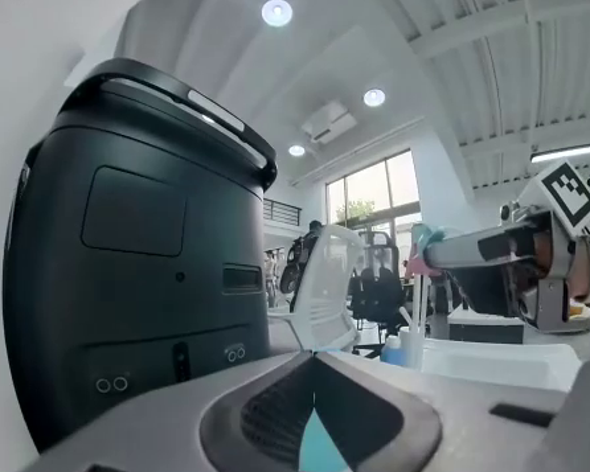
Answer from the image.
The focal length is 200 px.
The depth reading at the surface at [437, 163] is 401 centimeters.
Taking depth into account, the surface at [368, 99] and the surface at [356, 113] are 54 centimeters apart.
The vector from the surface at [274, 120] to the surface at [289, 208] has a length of 300 centimeters.
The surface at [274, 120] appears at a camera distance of 518 centimeters.
